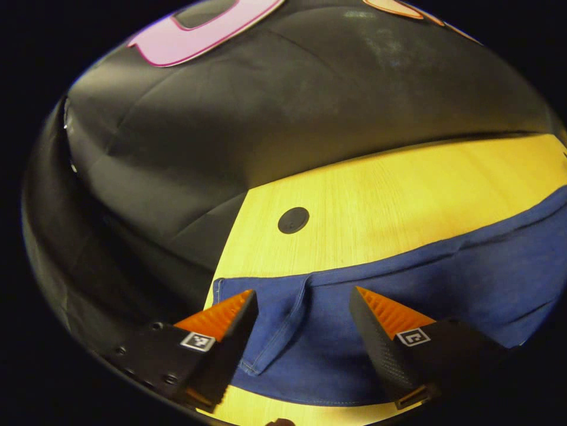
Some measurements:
Operator: From this vantage point, how far off is pixel [305, 316]?
Robot: It's 17.6 centimetres away.
Operator: Looking at this photo, what's the depth of pixel [326, 342]?
Robot: 14.2 centimetres or so.
Operator: depth check: pixel [409, 270] vs pixel [279, 158], which is farther
Robot: Pixel [279, 158] is further.
Operator: Which is farther from the spot the photo was taken from, pixel [188, 129] or pixel [351, 241]?
Robot: Pixel [188, 129] is further.
Operator: What's the camera's distance to pixel [207, 110]?
Robot: Its depth is about 25.6 centimetres.
Operator: How distant is pixel [305, 316] from pixel [188, 129]?
Robot: The distance is about 37.8 centimetres.
